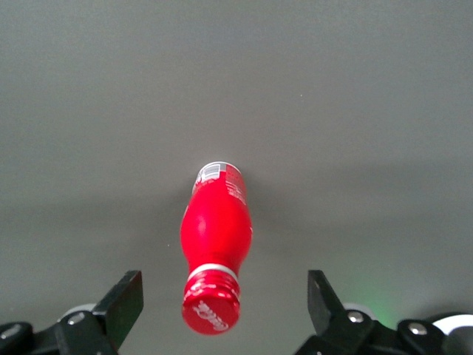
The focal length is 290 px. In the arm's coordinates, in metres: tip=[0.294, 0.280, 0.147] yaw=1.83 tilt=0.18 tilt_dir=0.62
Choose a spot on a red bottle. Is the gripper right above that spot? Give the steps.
Red bottle: at (216, 228)
Spot straight below the gripper: (221, 275)
Offset right in the image ~ -0.002 m
Offset up in the image ~ 0.014 m
Image right, in the arm's axes = (cos(yaw), sin(yaw)) = (cos(1.83), sin(1.83)) = (-0.256, 0.967)
Image up, in the arm's axes = (-sin(yaw), cos(yaw)) = (-0.967, -0.256)
Move = offset right * image right + offset up * image up = -0.002 * (-0.256, 0.967) + 0.014 * (-0.967, -0.256) = (-0.013, -0.006) m
Goal = tip + move = (0.294, 0.280) + (-0.013, -0.006) = (0.281, 0.274) m
Length of the move = sqrt((-0.013)**2 + (-0.006)**2) = 0.014 m
Lined up (within 0.02 m)? 0.014 < 0.02, so yes
